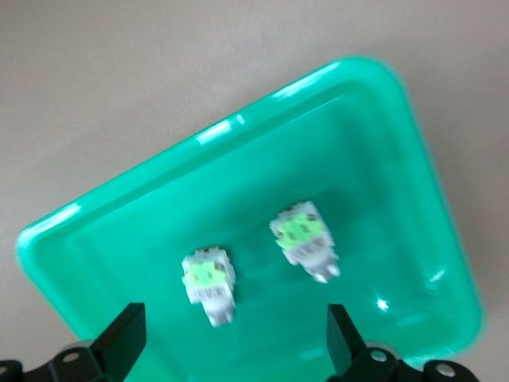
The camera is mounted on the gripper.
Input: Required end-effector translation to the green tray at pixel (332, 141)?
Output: Right: 69mm / up: 96mm / forward: 82mm
